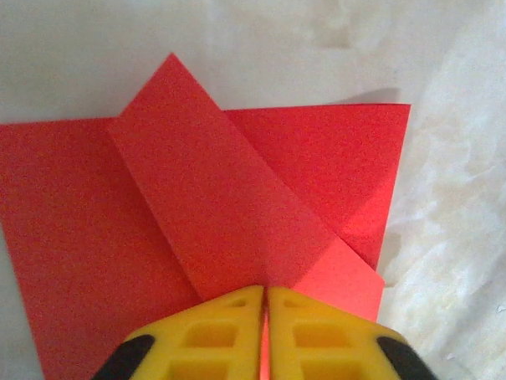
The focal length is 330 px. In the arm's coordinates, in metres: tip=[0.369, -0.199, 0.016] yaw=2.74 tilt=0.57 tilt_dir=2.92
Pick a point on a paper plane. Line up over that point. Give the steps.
Paper plane: pixel (210, 196)
Where the gripper would land: (263, 300)
Offset right in the image: about -0.014 m
Offset up in the image: about 0.036 m
Image right, in the arm's axes = (cos(yaw), sin(yaw)) = (cos(2.74), sin(2.74)) = (-0.920, 0.391)
Image up, in the arm's axes = (-sin(yaw), cos(yaw)) = (-0.391, -0.920)
Move = offset right * image right + offset up * image up = -0.014 * (-0.920, 0.391) + 0.036 * (-0.391, -0.920) = (-0.001, -0.039) m
New position = tip + move = (0.369, -0.199) + (-0.001, -0.039) = (0.368, -0.238) m
Distance to move = sqrt((-0.001)^2 + (-0.039)^2) = 0.039 m
Lined up already (within 0.02 m)? 0.039 >= 0.02, so no
